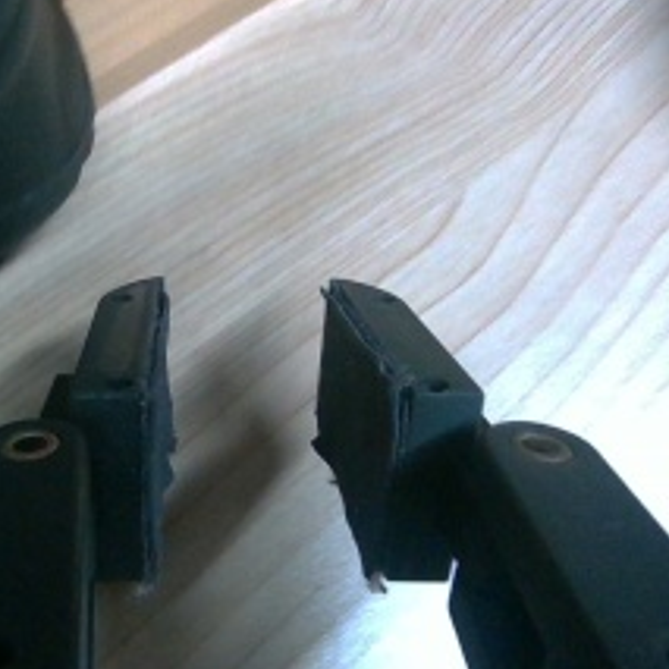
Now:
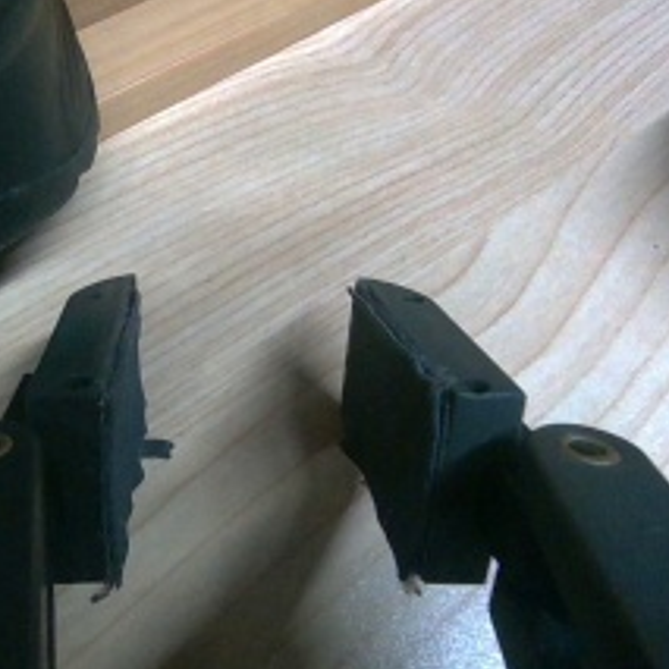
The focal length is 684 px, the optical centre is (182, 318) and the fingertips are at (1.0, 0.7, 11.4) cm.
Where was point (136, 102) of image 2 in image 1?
[128, 71]
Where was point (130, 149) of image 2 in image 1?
[124, 118]
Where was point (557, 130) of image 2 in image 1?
[536, 81]
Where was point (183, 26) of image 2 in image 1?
out of view
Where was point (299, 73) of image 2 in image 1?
[286, 29]
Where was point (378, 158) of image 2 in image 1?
[362, 119]
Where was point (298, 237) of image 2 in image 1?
[286, 203]
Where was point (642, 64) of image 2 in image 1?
[626, 5]
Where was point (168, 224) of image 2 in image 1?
[163, 195]
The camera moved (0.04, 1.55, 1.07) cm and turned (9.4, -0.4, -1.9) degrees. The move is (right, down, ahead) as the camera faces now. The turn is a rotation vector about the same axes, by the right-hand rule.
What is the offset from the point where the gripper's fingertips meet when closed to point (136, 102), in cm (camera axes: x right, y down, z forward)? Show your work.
In image 1: (128, 71)
Lens distortion: small
With the camera's turn undone = (128, 71) rotated by (-9.4, 0.4, 1.9) degrees = (141, 190)
Parallax in y = 190 - 102 = 88 px
Pixels from centre = 190 - 318 = -128 px
Depth = (focal length * move down - pixels from centre * move ahead) / parallax = (684 * 1.55 - (-128) * 1.07) / 88 = (1060.2 - (-136.96)) / 88 = 1197.16 / 88 = 13.6 cm
Right of the camera = (x - centre x) * depth / focal length = (136 - 182) * 13.6 / 684 = -0.9 cm
Down from the camera = (y - centre y) * depth / focal length = (102 - 318) * 13.6 / 684 = -4.3 cm
From the fingertips = (right, down, depth) - fingertips = (-0.9, -4.3, 13.6) - (1.0, 0.7, 11.4) = (-1.9, -5.0, 2.2) cm
Would closing now pinch that exact spot? no
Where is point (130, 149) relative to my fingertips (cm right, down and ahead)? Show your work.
In image 1: (124, 118)
Lens distortion: small
With the camera's turn undone = (124, 118) rotated by (-9.4, 0.4, 1.9) degrees = (135, 234)
Parallax in y = 234 - 149 = 85 px
Pixels from centre = 234 - 318 = -84 px
Depth = (focal length * move down - pixels from centre * move ahead) / parallax = (684 * 1.55 - (-84) * 1.07) / 85 = (1060.2 - (-89.88)) / 85 = 1150.08 / 85 = 13.5 cm
Right of the camera = (x - centre x) * depth / focal length = (130 - 182) * 13.5 / 684 = -1.0 cm
Down from the camera = (y - centre y) * depth / focal length = (149 - 318) * 13.5 / 684 = -3.3 cm
From the fingertips = (right, down, depth) - fingertips = (-1.0, -3.3, 13.5) - (1.0, 0.7, 11.4) = (-2.0, -4.0, 2.1) cm
Would closing now pinch that exact spot? no
